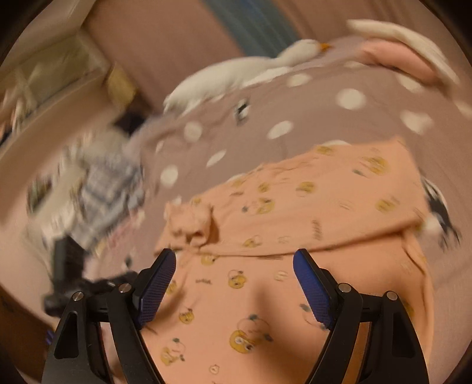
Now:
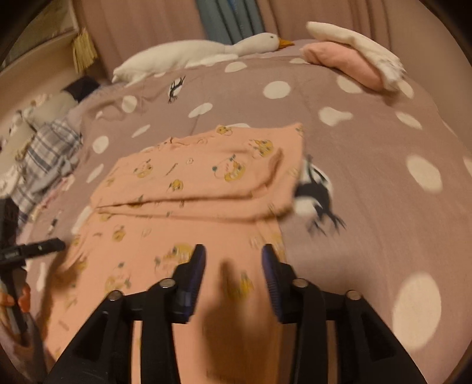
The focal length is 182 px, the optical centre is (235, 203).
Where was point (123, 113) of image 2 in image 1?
[187, 142]
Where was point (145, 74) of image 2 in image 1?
[201, 99]
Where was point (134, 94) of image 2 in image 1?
[198, 120]
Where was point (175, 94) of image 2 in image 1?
[244, 115]
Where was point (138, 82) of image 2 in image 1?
[195, 108]
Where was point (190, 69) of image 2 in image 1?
[250, 88]
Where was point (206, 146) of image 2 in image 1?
[315, 170]
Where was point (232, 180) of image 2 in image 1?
[365, 205]
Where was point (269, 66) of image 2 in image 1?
[332, 74]
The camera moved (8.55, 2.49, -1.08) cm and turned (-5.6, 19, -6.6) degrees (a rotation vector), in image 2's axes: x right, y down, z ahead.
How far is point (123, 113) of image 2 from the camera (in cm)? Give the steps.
Same point in image 1: (187, 142)
Lens distortion: too large to triangulate
Depth by eye ≈ 51.8 cm
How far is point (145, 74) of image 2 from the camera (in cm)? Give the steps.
Same point in image 1: (201, 99)
Lens distortion: too large to triangulate
Depth by eye ≈ 54.6 cm
